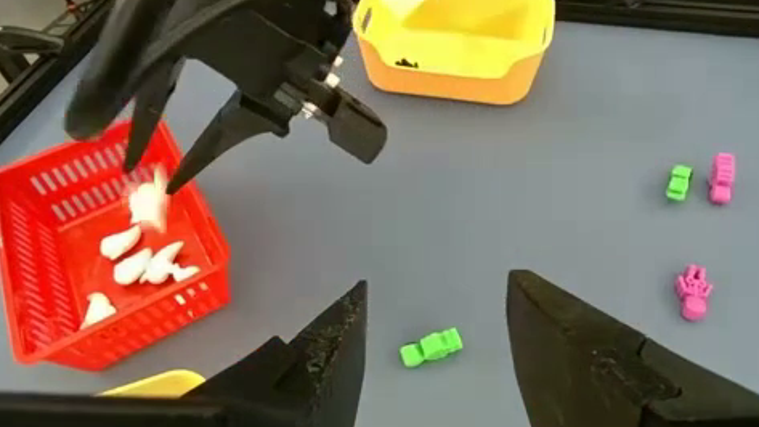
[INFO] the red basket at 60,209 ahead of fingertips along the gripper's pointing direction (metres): 0.241
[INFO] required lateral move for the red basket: left
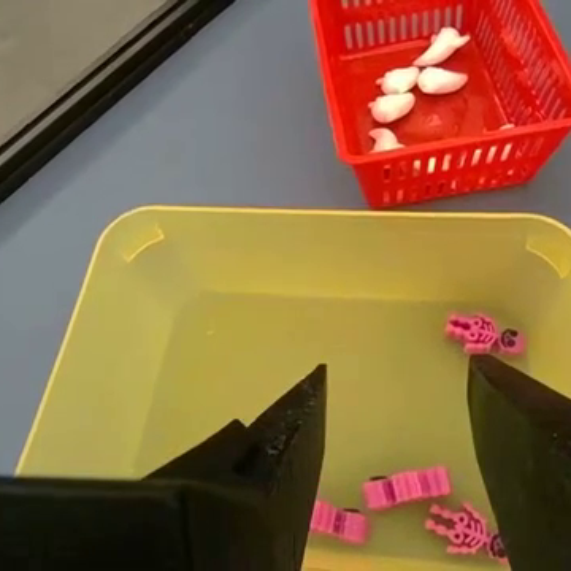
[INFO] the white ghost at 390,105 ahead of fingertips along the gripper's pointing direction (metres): 0.212
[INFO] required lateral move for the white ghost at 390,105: right
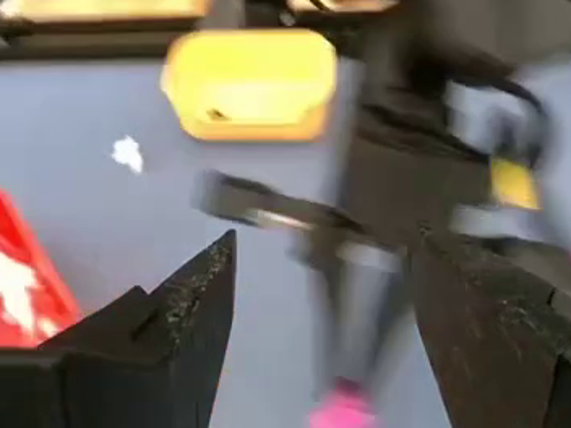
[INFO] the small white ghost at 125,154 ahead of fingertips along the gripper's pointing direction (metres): 0.372
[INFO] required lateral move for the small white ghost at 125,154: left
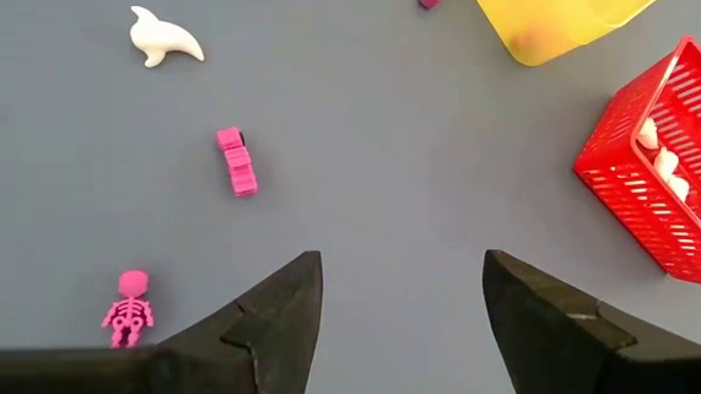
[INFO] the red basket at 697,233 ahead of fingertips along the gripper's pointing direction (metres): 0.131
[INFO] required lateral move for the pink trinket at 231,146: left
